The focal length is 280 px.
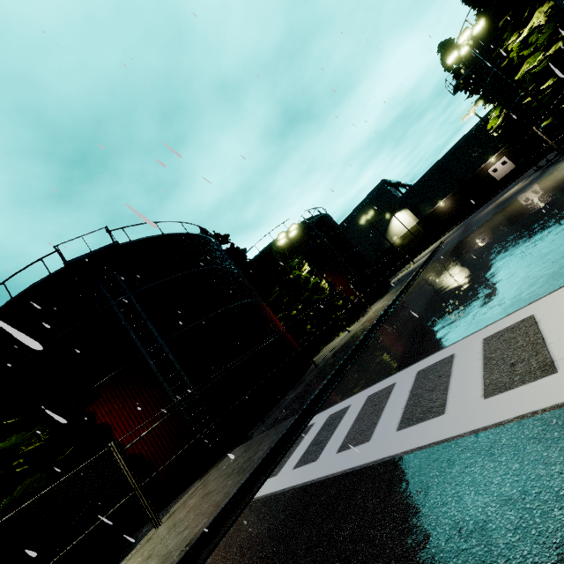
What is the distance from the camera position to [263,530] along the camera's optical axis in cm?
460

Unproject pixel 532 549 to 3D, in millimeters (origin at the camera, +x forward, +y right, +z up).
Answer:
(1867, 1660, -1771)

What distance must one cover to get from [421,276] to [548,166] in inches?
673

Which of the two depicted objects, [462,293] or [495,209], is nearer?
[462,293]

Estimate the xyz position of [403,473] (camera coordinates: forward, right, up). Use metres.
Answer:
(3.42, 1.47, -2.32)

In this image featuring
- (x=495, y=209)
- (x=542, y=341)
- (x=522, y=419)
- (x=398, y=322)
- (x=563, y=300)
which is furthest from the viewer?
(x=495, y=209)

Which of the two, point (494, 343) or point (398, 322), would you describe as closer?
point (494, 343)

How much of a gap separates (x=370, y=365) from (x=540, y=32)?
72.8 ft

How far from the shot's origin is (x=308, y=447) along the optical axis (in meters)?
6.47

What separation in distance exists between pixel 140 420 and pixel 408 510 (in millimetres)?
13048

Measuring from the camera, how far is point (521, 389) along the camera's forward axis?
325 cm

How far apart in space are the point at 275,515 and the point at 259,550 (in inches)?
24.3

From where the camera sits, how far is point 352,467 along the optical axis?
437cm

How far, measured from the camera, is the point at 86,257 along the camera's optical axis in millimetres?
13344

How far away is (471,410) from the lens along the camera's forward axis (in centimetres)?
356

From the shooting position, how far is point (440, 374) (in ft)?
16.4

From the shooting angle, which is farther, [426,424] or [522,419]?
[426,424]

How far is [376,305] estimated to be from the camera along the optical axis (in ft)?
81.9

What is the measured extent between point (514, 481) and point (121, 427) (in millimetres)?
14475

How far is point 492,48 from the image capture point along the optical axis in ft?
74.2

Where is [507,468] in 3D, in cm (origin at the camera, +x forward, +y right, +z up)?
(251, 200, -166)

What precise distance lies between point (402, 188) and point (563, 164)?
55.1 metres

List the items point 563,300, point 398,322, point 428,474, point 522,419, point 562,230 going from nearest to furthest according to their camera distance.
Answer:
1. point 522,419
2. point 428,474
3. point 563,300
4. point 562,230
5. point 398,322
